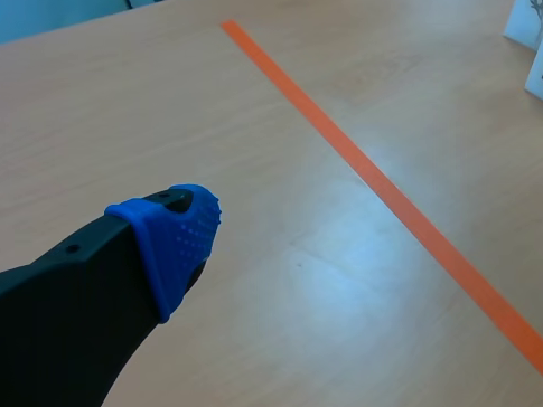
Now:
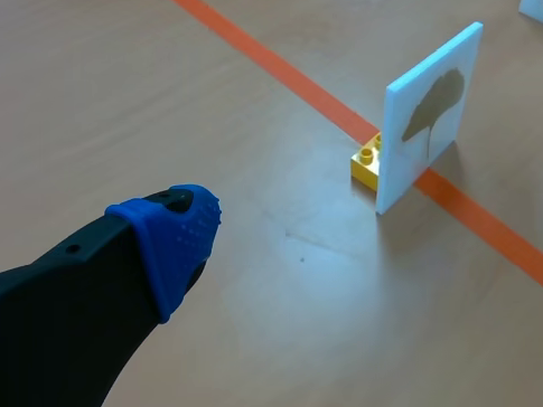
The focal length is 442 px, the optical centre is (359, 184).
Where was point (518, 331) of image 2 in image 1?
[463, 350]
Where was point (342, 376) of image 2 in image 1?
[314, 360]
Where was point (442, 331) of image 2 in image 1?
[401, 340]
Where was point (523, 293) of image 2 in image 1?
[474, 321]
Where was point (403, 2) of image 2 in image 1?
[426, 70]
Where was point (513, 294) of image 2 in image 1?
[465, 321]
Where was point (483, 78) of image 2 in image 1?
[480, 142]
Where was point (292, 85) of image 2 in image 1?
[321, 128]
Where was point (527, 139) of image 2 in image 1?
[507, 197]
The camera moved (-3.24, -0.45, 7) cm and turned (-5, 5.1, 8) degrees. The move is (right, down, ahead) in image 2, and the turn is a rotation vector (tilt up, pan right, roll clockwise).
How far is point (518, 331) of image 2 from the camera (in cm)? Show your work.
In image 1: (463, 350)
Lens distortion: small
Without the rotation = (463, 350) rotated by (5, -5.1, -8) degrees = (438, 292)
Parallax in x = 438 − 518 = -80 px
Pixels from centre = 438 − 359 = 79 px
Depth = (focal length × move right − pixels from centre × move ahead) / parallax = (442 × (-3.24) − 79 × 7) / (-80) = (-1432.08 − 553) / (-80) = -1985.08 / (-80) = 24.8 cm
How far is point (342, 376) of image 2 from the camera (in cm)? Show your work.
In image 1: (314, 360)
Lens distortion: small
Without the rotation = (314, 360) rotated by (5, -5.1, -8) degrees = (298, 325)
Parallax in y = 325 − 376 = -51 px
Pixels from centre = 325 − 184 = 141 px
Depth = (focal length × move down − pixels from centre × move ahead) / parallax = (442 × (-0.45) − 141 × 7) / (-51) = (-198.9 − 987) / (-51) = -1185.9 / (-51) = 23.3 cm
